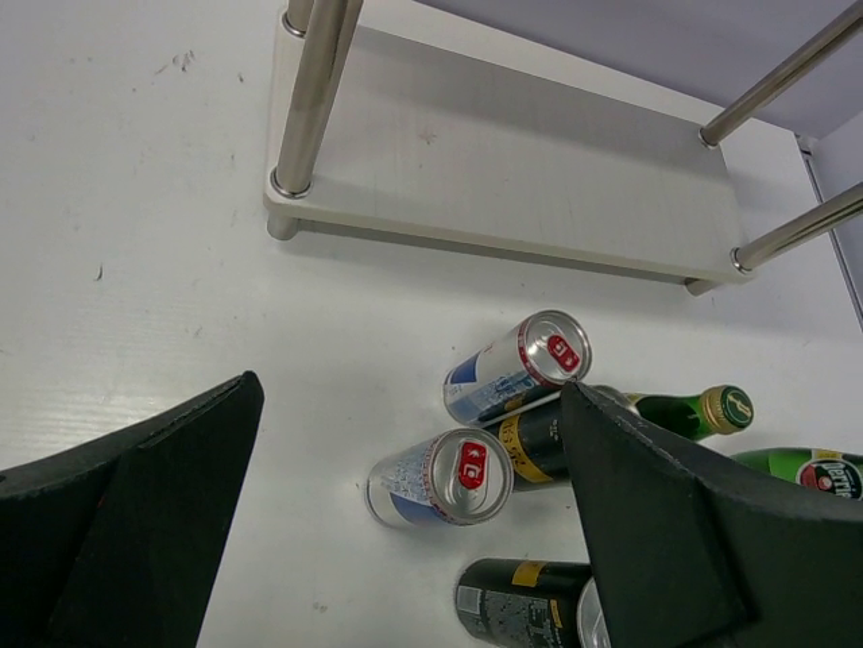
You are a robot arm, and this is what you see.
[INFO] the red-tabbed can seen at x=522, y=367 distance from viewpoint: 0.337 m
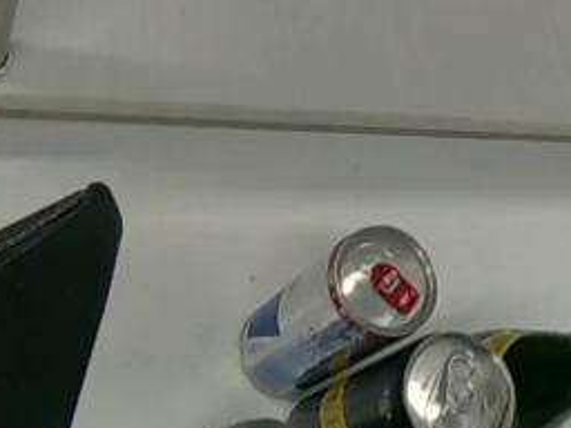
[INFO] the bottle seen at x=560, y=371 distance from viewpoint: 0.389 m
